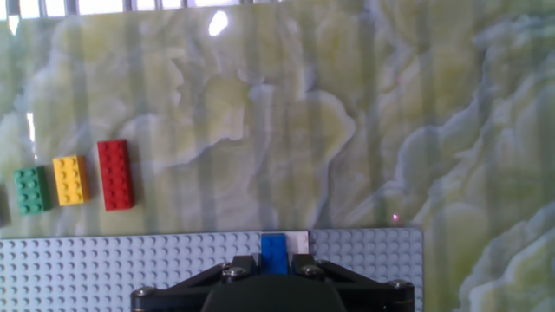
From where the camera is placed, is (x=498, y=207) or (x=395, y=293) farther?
(x=498, y=207)

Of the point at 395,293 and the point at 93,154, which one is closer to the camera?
the point at 395,293

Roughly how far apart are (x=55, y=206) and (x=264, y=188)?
144 mm

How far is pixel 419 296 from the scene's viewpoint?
274mm

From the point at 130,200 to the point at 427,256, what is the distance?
8.18 inches

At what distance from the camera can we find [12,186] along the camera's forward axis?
0.270m

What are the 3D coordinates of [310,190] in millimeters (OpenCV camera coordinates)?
(21, 27, 273)

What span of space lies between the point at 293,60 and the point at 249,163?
0.078 meters

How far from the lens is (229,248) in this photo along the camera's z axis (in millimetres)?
271

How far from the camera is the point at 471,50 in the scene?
0.273m

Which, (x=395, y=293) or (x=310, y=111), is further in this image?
(x=310, y=111)

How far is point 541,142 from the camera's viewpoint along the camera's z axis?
275mm

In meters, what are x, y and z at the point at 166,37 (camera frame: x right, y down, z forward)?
(-0.078, -0.079, 0.270)

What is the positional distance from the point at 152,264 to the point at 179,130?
3.70 inches

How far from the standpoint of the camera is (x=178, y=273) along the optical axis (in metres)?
0.270

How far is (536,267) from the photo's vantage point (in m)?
0.277

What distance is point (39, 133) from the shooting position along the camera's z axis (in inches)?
10.61

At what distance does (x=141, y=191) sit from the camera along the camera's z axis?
0.891ft

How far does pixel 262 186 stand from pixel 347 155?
63 mm

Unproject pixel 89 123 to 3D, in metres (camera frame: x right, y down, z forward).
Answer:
(-0.131, -0.020, 0.270)

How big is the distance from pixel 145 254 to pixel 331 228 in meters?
0.130
